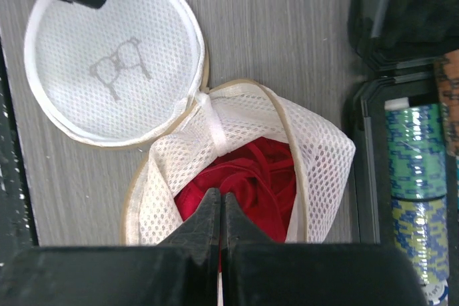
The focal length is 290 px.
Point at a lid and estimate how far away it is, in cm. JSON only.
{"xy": [115, 56], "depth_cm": 25.8}
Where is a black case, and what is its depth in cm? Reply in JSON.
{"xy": [404, 31], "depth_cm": 20.5}
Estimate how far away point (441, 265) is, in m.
0.22
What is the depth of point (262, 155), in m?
0.21
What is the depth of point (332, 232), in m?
0.29
